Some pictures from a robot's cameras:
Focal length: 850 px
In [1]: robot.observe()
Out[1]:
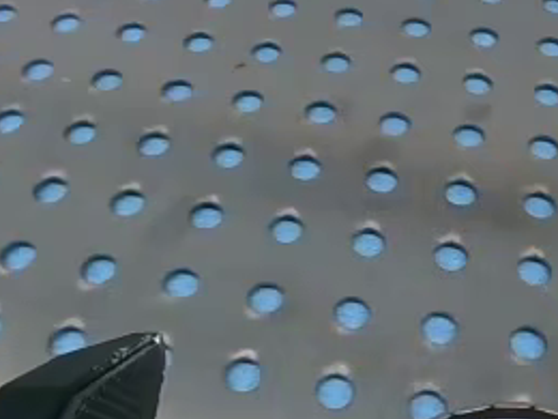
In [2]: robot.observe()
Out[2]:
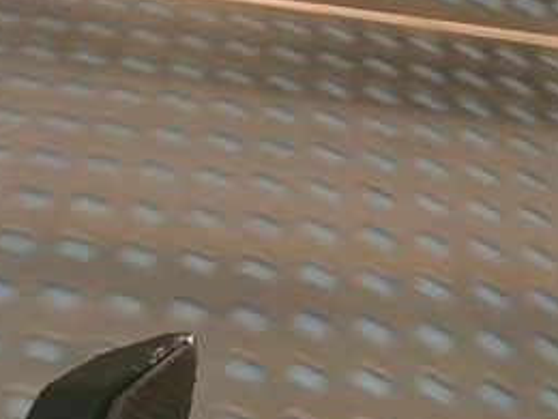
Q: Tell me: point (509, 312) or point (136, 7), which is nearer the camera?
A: Point (509, 312) is closer to the camera.
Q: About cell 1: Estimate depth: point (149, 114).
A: Depth: 19.8 centimetres.
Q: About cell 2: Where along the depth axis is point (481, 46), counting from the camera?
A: 28.4 centimetres from the camera.
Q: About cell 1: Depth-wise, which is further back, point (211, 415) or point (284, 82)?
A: It would be point (284, 82).
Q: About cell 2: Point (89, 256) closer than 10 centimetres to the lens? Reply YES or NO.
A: NO
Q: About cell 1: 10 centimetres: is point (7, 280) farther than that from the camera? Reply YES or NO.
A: YES
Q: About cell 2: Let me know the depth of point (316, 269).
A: Somewhere near 22.0 centimetres.
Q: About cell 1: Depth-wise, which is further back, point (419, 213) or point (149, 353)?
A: It would be point (419, 213).
